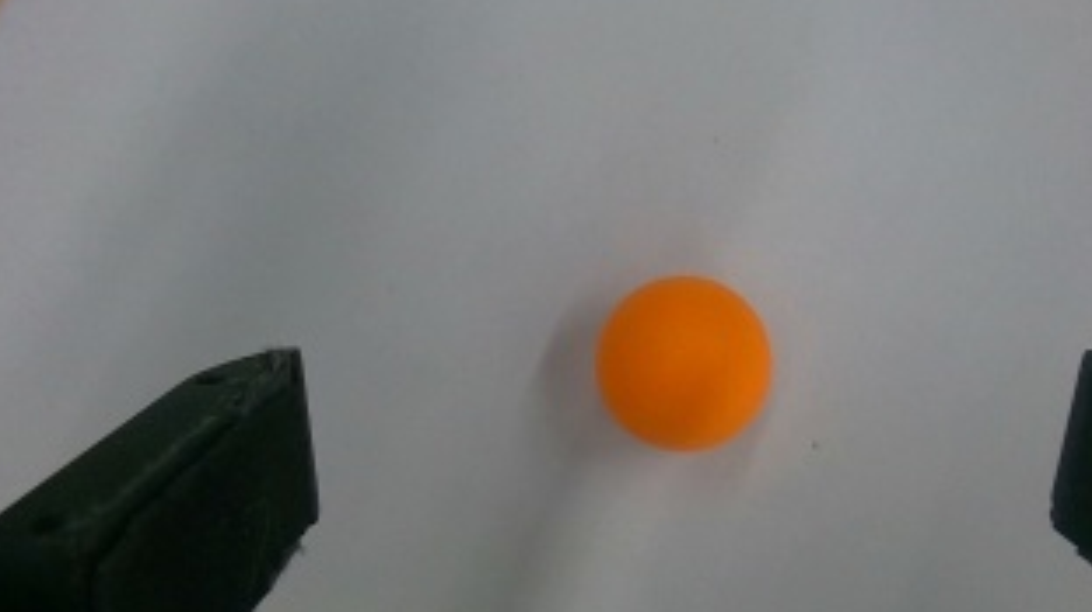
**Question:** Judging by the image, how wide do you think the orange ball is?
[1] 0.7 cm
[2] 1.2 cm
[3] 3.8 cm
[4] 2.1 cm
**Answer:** [3] 3.8 cm

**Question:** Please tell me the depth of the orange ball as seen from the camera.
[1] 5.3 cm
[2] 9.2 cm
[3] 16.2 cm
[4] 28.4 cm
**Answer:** [3] 16.2 cm

